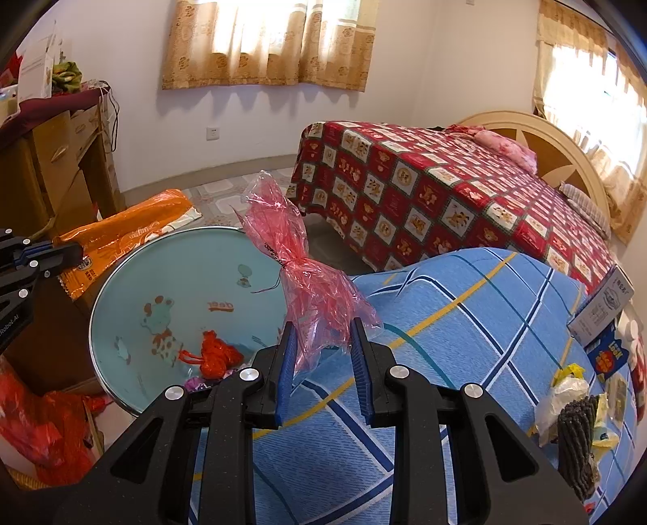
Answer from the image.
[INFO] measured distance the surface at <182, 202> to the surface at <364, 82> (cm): 208
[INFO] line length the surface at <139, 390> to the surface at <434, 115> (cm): 305
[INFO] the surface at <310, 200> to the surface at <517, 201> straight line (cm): 84
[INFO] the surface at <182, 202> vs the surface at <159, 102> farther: surface at <159, 102>
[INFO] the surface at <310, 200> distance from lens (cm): 108
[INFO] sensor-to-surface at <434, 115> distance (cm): 218
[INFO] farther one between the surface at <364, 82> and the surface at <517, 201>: surface at <364, 82>
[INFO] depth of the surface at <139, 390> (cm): 19
